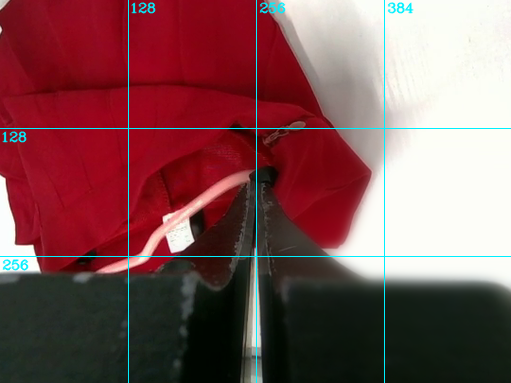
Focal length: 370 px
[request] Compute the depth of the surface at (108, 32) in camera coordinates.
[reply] 31.8 centimeters.
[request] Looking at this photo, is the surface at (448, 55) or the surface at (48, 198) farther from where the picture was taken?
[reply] The surface at (48, 198).
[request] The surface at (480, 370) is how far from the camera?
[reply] 3.3 centimeters.
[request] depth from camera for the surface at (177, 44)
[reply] 28.0 centimeters.
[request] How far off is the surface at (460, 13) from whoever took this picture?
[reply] 19.7 centimeters.
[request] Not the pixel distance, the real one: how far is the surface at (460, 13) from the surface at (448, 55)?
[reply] 2.2 centimeters.
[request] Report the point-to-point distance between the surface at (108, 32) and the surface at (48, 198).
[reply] 15.2 centimeters.
